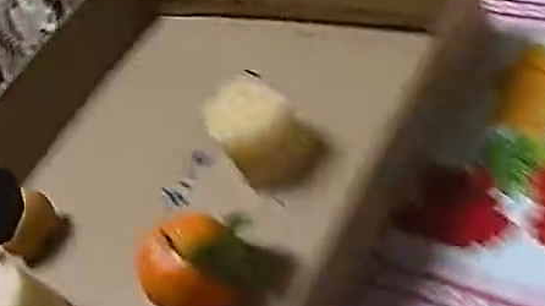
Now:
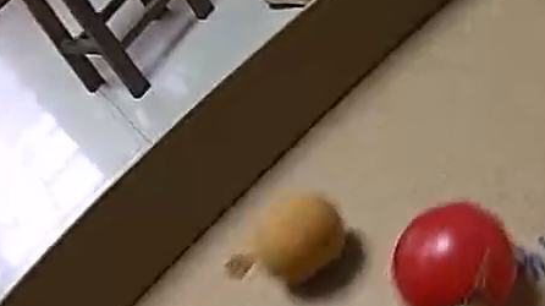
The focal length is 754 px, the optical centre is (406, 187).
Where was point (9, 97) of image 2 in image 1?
out of view
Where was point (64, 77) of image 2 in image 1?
out of view
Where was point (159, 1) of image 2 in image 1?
out of view
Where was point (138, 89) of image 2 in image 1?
out of view
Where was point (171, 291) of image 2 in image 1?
out of view
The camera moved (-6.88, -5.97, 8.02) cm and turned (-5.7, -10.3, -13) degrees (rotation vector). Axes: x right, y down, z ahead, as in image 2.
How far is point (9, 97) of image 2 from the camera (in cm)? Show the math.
Match in image 1: out of view, so can't triangulate
Depth by eye ≈ 212.2 cm
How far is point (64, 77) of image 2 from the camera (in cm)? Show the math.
Match in image 1: out of view, so can't triangulate
Depth by eye ≈ 205.6 cm
